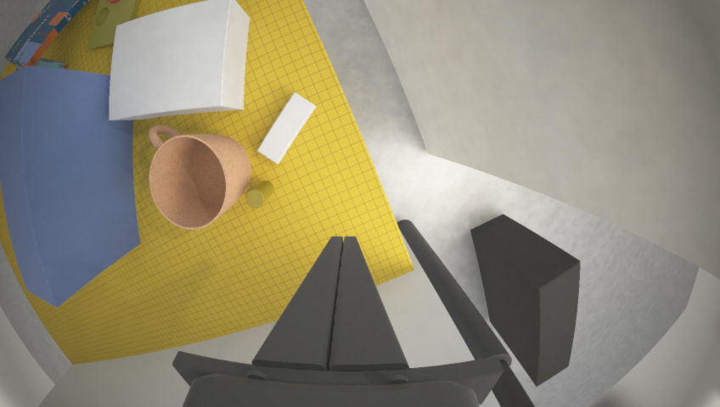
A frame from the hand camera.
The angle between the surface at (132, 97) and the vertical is 90°.
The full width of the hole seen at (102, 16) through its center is 31 mm.
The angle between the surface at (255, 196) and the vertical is 89°.
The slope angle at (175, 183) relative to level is 88°.
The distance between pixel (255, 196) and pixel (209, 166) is 86 mm.
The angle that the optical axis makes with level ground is 74°.
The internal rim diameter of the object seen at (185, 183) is 87 mm.
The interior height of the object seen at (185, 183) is 76 mm.
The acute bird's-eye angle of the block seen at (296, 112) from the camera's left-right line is 55°.
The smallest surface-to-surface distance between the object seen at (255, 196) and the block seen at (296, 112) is 26 mm.
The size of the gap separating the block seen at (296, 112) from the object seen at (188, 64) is 43 mm.
